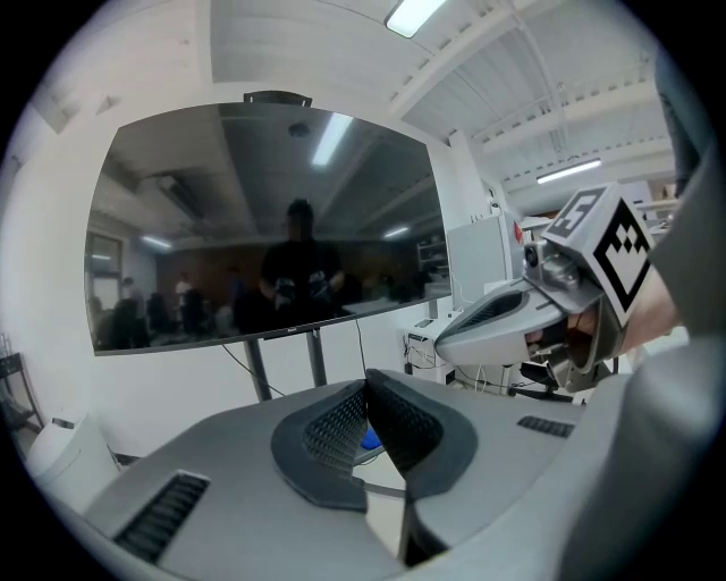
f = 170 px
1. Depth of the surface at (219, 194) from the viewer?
29.3 cm
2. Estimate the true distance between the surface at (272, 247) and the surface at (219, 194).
18.5 cm
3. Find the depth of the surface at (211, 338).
30.3 cm
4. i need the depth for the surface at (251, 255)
34.2 cm
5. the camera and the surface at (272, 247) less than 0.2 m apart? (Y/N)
N
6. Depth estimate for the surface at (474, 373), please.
129.1 cm
